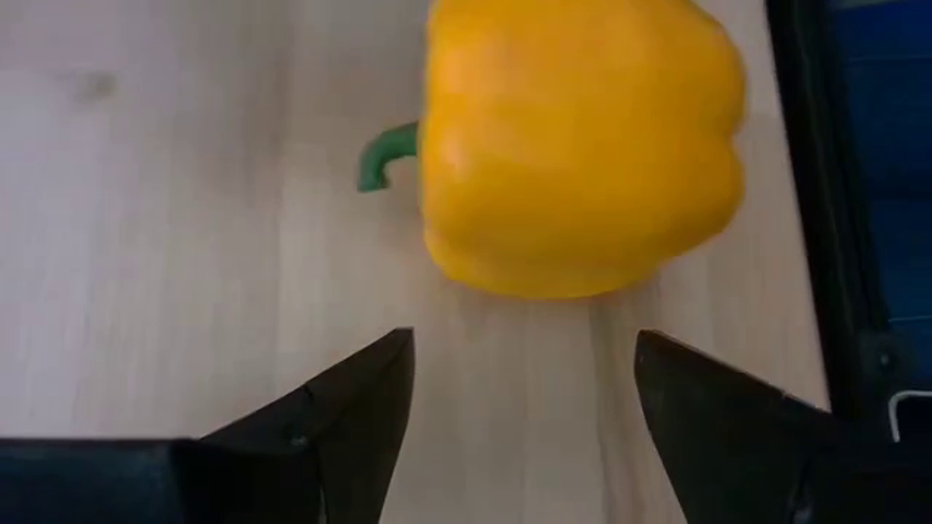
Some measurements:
claw alignment to the pepper seen at (x=575, y=139) (mm) = right 9; up 48
